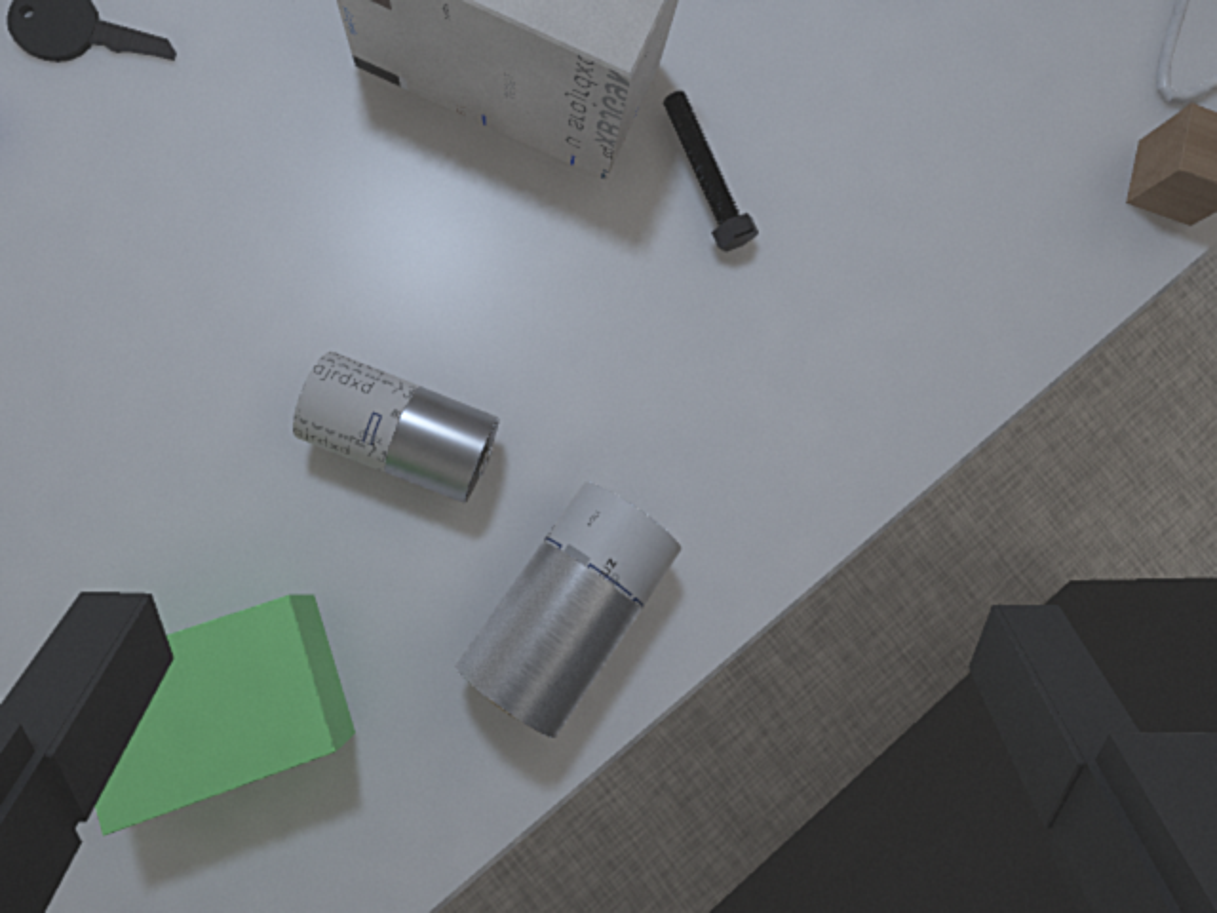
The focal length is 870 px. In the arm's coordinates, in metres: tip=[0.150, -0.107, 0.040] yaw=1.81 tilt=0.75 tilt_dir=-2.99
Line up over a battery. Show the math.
Battery: at (569, 609)
Spot straight below the gripper: (539, 610)
Offset right in the image ≈ 0.007 m
Offset up in the image ≈ 0.000 m
Image right, in the arm's axes = (cos(yaw), sin(yaw)) = (cos(1.81), sin(1.81)) = (-0.237, 0.972)
Image up, in the arm's axes = (-sin(yaw), cos(yaw)) = (-0.972, -0.237)
Move = offset right × image right + offset up × image up = 0.007 × (-0.237, 0.972) + 0.000 × (-0.972, -0.237) = (-0.002, 0.007) m
Target = tip + move = (0.150, -0.107) + (-0.002, 0.007) = (0.148, -0.100) m
Length of the move = √((-0.002)² + 0.007²) = 0.007 m
Lined up already (within 0.02 m)? 0.007 < 0.02, so yes
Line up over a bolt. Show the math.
Bolt: at (710, 175)
Spot straight below the gripper: (539, 610)
Offset right in the image ≈ 0.050 m
Offset up in the image ≈ 0.133 m
Image right, in the arm's axes = (cos(yaw), sin(yaw)) = (cos(1.81), sin(1.81)) = (-0.237, 0.972)
Image up, in the arm's axes = (-sin(yaw), cos(yaw)) = (-0.972, -0.237)
Move = offset right × image right + offset up × image up = 0.050 × (-0.237, 0.972) + 0.133 × (-0.972, -0.237) = (-0.141, 0.017) m
Target = tip + move = (0.150, -0.107) + (-0.141, 0.017) = (0.009, -0.090) m
Length of the move = √((-0.141)² + 0.017²) = 0.142 m
Lined up already (within 0.02 m)? 0.142 ≥ 0.02, so no
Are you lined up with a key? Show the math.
Key: at (75, 31)
Spot straight below the gripper: (539, 610)
Offset right in the image ≈ -0.142 m
Offset up in the image ≈ 0.168 m
Image right, in the arm's axes = (cos(yaw), sin(yaw)) = (cos(1.81), sin(1.81)) = (-0.237, 0.972)
Image up, in the arm's axes = (-sin(yaw), cos(yaw)) = (-0.972, -0.237)
Move = offset right × image right + offset up × image up = -0.142 × (-0.237, 0.972) + 0.168 × (-0.972, -0.237) = (-0.130, -0.178) m
Target = tip + move = (0.150, -0.107) + (-0.130, -0.178) = (0.020, -0.285) m
Length of the move = √((-0.130)² + (-0.178)²) = 0.220 m
Lined up (within 0.02 m)? 0.220 ≥ 0.02, so no
